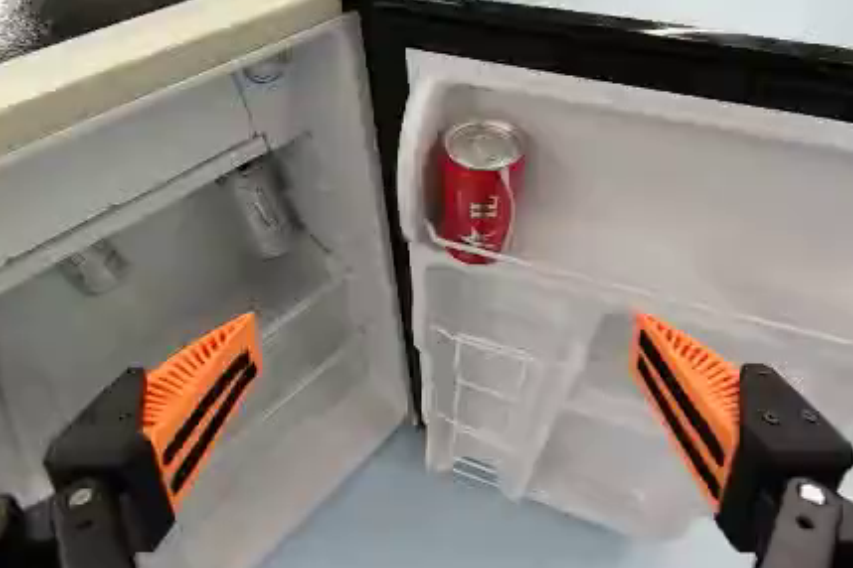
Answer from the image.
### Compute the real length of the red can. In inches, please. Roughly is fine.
4

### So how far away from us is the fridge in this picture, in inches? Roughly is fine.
10

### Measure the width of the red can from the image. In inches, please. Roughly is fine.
2

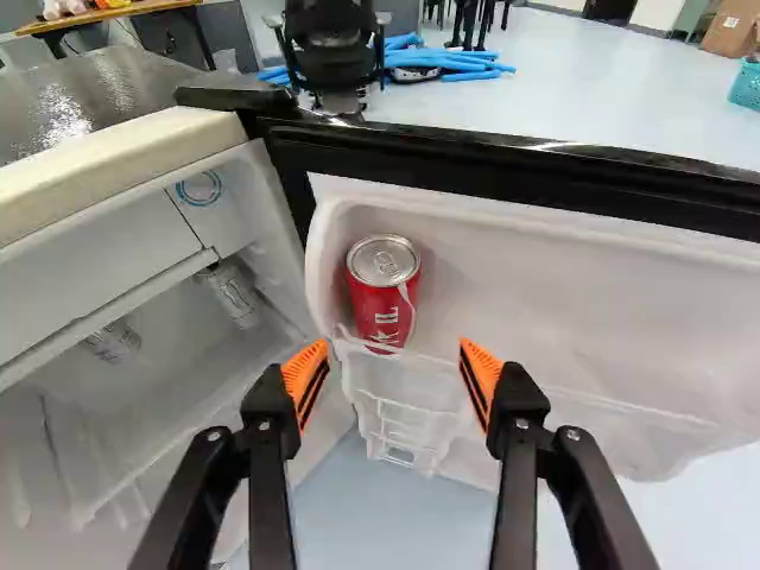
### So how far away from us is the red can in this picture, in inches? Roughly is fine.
8

